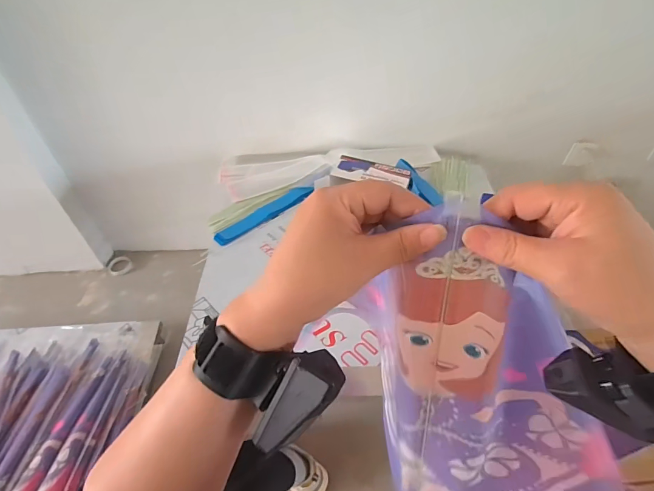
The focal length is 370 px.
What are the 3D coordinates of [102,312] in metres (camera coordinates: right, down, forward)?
(-0.820, 0.242, 1.337)

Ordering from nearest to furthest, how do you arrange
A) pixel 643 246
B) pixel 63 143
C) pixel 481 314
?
pixel 643 246, pixel 481 314, pixel 63 143

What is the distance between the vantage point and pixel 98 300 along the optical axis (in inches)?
53.47

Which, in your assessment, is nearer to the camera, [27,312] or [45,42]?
[45,42]

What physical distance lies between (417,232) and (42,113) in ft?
4.298

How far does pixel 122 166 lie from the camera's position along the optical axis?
1315mm

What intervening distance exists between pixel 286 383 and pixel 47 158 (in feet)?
4.269

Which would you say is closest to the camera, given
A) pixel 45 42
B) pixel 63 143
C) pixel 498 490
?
pixel 498 490

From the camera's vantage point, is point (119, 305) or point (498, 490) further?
point (119, 305)

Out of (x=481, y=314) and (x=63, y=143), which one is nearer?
(x=481, y=314)

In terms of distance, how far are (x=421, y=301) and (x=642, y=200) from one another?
151.1 cm

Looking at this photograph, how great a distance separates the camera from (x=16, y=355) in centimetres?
102.5

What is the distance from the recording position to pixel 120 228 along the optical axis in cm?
140.9

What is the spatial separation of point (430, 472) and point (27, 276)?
1.613 m

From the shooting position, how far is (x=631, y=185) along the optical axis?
1.321 meters

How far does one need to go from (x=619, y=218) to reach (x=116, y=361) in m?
1.146

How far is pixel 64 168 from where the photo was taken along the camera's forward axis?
1193 millimetres

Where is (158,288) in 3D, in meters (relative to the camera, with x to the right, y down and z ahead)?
(-0.623, 0.157, 1.351)

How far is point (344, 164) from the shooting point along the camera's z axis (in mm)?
1023

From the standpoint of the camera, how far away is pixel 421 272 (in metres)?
0.257

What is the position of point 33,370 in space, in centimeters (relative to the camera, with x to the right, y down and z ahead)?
(-80.3, 34.1, 100.1)

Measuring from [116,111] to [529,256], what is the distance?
1.391 meters

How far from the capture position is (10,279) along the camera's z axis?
4.557ft
